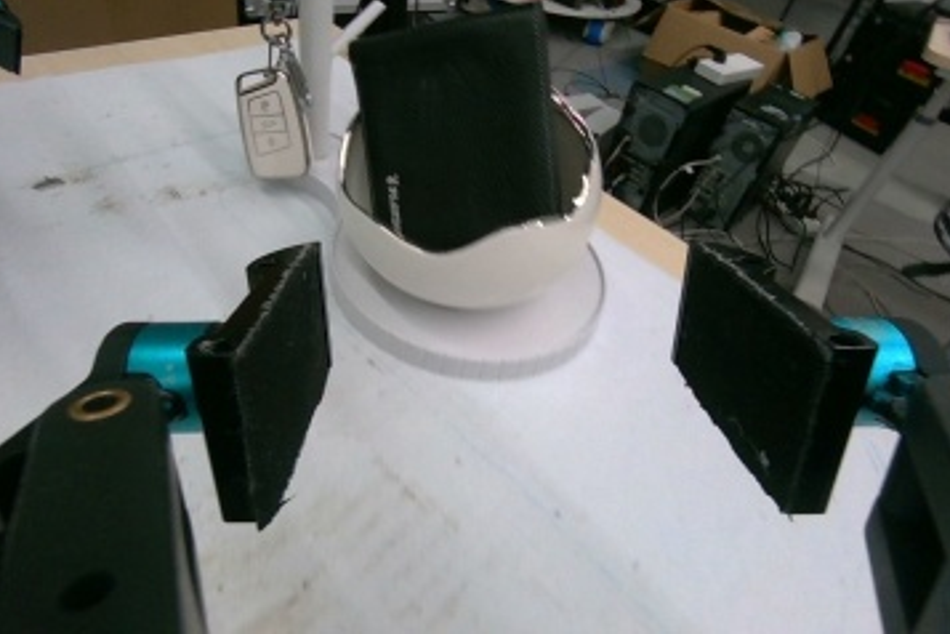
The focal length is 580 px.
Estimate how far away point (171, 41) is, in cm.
56.1
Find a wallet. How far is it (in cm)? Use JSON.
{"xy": [461, 121], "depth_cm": 27.5}
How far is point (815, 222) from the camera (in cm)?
170.6
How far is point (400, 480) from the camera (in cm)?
25.4
